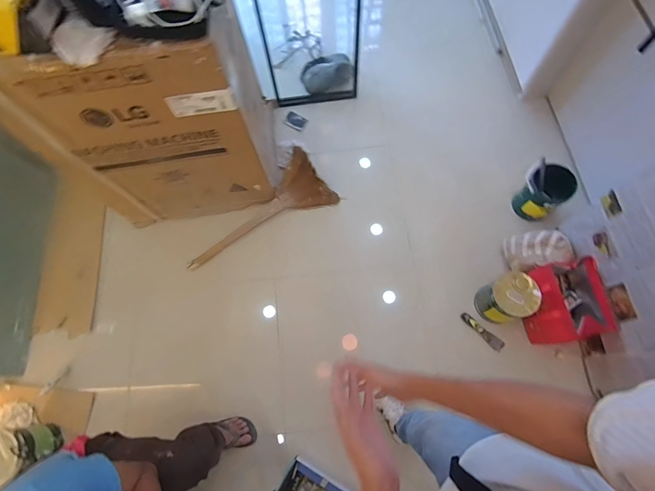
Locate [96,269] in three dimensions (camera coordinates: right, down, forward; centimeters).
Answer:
(-97.6, 10.1, 150.1)

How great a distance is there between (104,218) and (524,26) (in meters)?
2.042

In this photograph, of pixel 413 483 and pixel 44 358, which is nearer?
pixel 413 483

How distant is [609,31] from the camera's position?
4.063 ft

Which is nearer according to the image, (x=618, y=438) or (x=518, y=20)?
(x=618, y=438)

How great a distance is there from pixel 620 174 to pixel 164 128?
1.637 meters

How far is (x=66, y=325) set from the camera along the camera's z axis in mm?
1422

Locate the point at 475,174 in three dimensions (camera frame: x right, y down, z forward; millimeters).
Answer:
(670, -322, 1615)

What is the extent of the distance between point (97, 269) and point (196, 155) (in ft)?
2.410

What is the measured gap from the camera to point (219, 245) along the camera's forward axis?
1504 millimetres

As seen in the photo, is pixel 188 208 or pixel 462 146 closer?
pixel 188 208

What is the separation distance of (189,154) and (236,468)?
44.57 inches

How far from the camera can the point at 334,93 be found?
1.704 m

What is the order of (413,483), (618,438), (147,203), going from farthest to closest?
(147,203) → (413,483) → (618,438)

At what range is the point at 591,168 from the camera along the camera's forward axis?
1463mm

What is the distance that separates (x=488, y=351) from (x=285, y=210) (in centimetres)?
97.9

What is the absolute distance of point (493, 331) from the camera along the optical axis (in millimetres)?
1349

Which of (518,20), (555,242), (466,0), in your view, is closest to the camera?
(555,242)

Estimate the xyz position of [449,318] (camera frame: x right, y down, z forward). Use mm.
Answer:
(475, 286, 1389)

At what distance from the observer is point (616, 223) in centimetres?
107.6

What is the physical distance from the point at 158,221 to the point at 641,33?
6.081 ft

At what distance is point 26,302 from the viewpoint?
1421mm

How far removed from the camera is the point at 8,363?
132.6 cm
